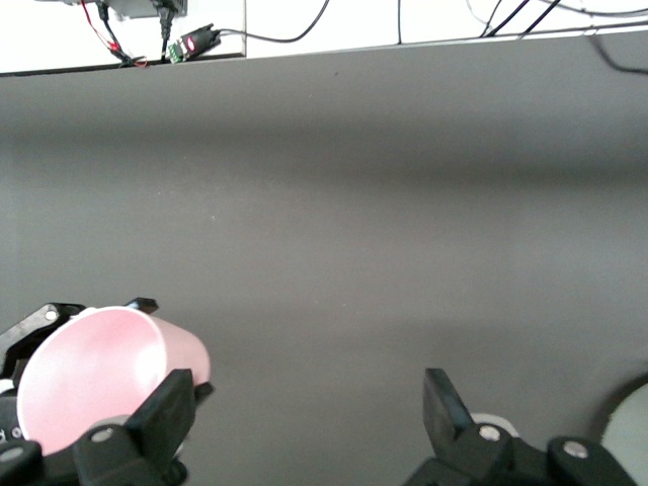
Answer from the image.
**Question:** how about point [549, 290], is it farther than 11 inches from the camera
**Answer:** yes

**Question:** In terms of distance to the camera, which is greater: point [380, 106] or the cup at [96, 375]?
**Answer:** For point [380, 106] versus the cup at [96, 375], the deeper object is point [380, 106].

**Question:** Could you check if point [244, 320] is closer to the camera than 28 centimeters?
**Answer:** no

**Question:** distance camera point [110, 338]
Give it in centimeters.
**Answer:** The estimated depth of point [110, 338] from the camera is 28.2 centimeters.

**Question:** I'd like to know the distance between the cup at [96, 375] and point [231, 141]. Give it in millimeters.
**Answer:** Between the cup at [96, 375] and point [231, 141], the distance is 420 millimeters.

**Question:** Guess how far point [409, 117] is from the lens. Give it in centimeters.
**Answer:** Looking through the camera, point [409, 117] is about 55.5 centimeters away.

